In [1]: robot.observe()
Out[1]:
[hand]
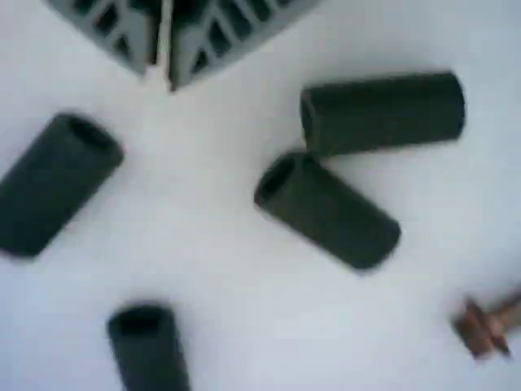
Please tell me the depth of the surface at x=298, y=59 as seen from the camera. 0.160 metres
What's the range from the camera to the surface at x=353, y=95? 0.158 metres
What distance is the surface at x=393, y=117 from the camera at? 0.158 metres
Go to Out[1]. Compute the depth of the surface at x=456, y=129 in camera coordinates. 0.164 metres
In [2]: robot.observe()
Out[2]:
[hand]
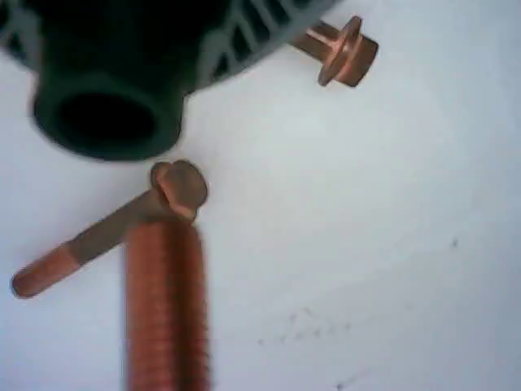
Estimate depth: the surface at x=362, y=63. 0.101 metres
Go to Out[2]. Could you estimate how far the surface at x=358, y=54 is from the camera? 0.100 metres
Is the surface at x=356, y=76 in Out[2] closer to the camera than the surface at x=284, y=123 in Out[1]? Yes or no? yes
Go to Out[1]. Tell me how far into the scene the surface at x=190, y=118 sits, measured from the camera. 0.179 metres
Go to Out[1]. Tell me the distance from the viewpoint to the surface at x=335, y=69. 0.165 metres
